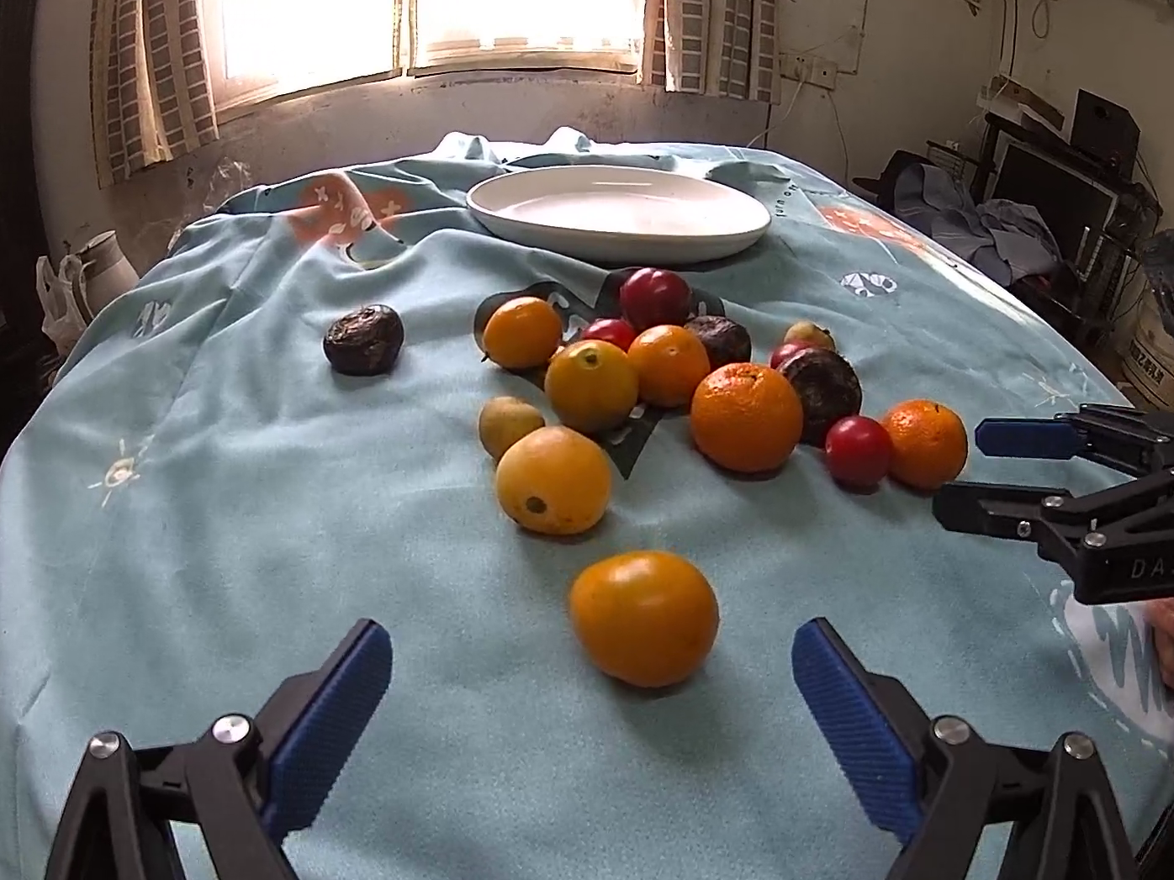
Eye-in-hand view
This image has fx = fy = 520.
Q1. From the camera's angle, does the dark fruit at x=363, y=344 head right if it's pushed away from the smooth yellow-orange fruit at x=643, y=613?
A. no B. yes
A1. A.

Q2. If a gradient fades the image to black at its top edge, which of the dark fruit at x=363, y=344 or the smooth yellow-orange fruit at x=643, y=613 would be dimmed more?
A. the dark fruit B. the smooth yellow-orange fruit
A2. A.

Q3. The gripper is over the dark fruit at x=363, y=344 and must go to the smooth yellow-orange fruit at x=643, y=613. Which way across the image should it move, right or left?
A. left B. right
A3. B.

